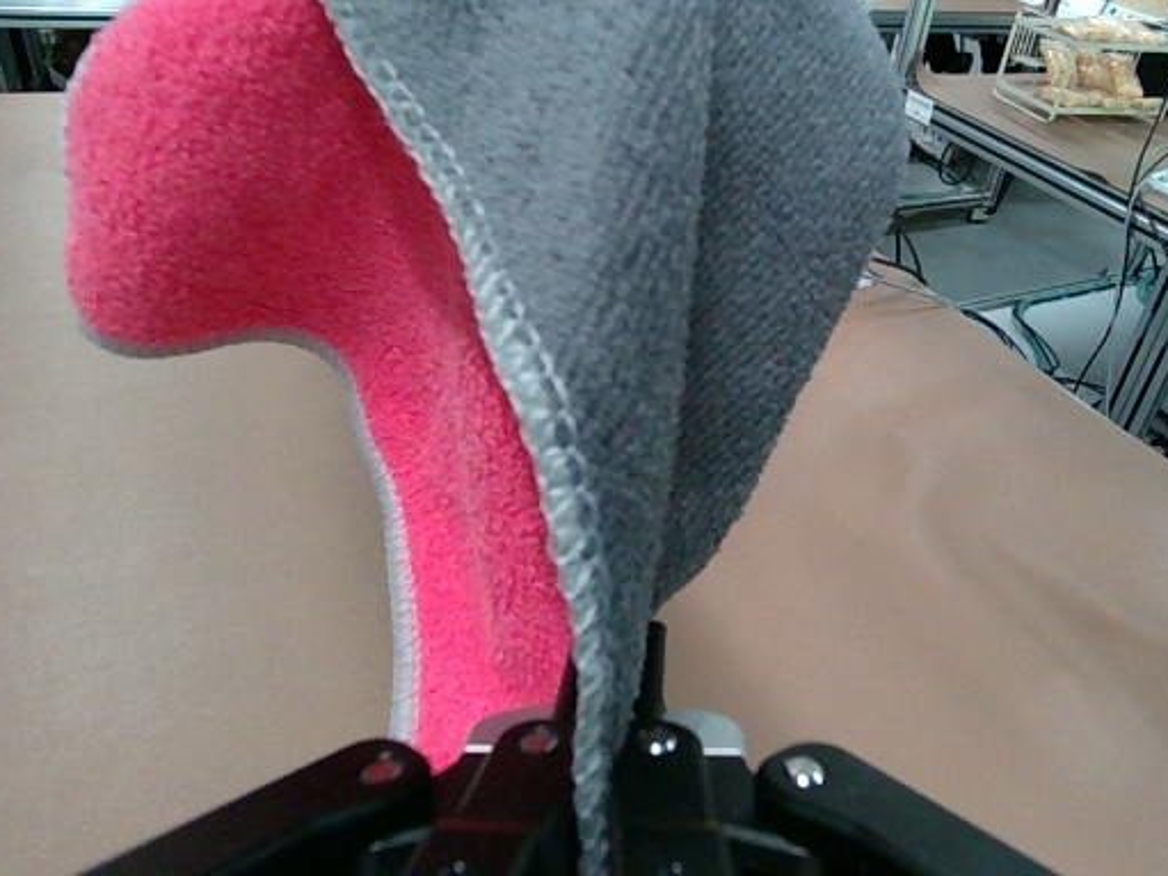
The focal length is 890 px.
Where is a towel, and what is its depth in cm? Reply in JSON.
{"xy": [554, 236], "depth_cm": 11.7}
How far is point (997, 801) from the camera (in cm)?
49.6
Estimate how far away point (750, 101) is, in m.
0.136
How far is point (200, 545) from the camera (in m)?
0.573
